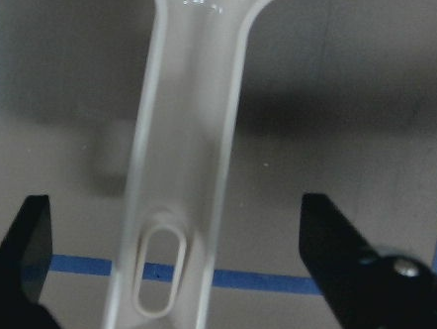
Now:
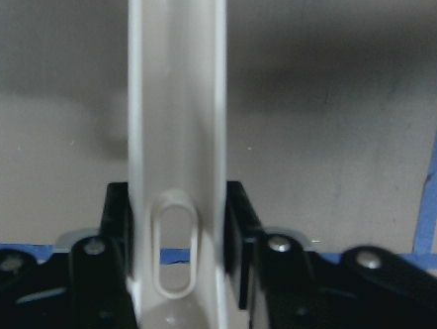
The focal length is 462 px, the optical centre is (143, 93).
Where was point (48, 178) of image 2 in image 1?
[57, 184]
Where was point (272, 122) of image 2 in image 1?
[290, 139]
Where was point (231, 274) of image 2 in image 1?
on the gripper
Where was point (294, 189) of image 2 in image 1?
hidden
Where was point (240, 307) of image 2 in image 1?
on the gripper
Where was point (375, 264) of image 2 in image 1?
on the gripper
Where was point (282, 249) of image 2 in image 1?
on the gripper
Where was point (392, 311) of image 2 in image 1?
on the gripper
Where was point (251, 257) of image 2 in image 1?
on the gripper
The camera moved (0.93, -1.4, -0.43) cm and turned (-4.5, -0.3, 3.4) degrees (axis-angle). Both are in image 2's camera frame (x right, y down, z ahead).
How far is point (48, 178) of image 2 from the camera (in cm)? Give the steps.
Match in image 1: (57, 184)
Lens distortion: small
Corrected for the turn = (57, 184) rotated by (4.5, 0.3, -3.4) degrees = (65, 152)
Disparity in y = 152 - 178 = -26 px
Pixels from centre = 152 - 93 = 59 px
Depth = (focal length * move down - pixels from centre * move ahead) / disparity = (462 * (-1.4) - 59 * (-0.43)) / (-26) = (-646.8 - (-25.37)) / (-26) = -621.43 / (-26) = 23.9 cm
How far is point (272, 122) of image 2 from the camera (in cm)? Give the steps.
Match in image 1: (290, 139)
Lens distortion: small
Corrected for the turn = (290, 139) rotated by (4.5, 0.3, -3.4) degrees = (293, 94)
Disparity in y = 94 - 122 = -28 px
Pixels from centre = 94 - 93 = 1 px
Depth = (focal length * move down - pixels from centre * move ahead) / disparity = (462 * (-1.4) - 1 * (-0.43)) / (-28) = (-646.8 - (-0.43)) / (-28) = -646.37 / (-28) = 23.1 cm
